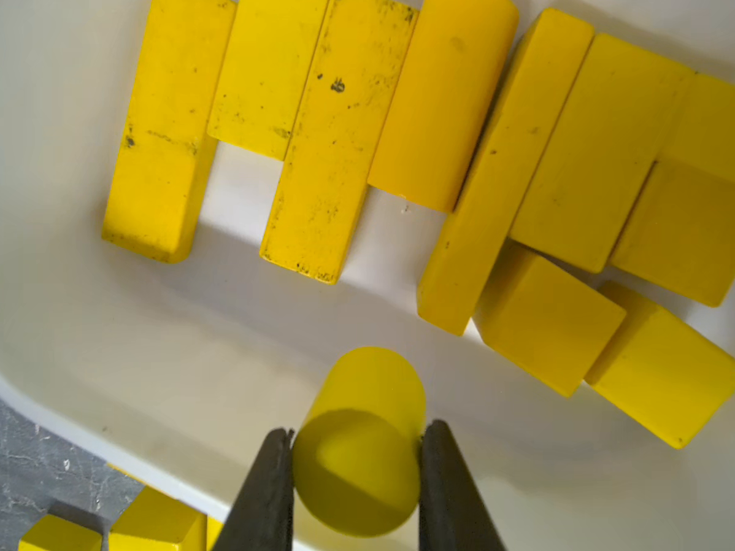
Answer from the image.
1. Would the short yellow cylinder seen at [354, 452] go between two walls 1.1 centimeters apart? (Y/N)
N
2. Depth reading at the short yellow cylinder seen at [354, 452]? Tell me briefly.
The short yellow cylinder seen at [354, 452] sits 8.3 centimeters from the camera.
